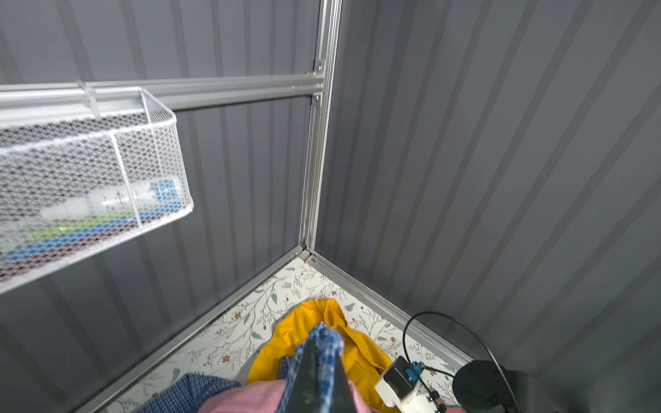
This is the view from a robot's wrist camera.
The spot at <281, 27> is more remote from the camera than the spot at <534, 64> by 0.067 meters.
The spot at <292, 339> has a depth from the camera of 0.535 meters.
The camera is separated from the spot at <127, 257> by 0.389 meters.
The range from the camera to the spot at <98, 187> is 0.255 meters.
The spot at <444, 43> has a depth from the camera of 0.439 meters.
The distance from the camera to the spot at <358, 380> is 0.438 meters.
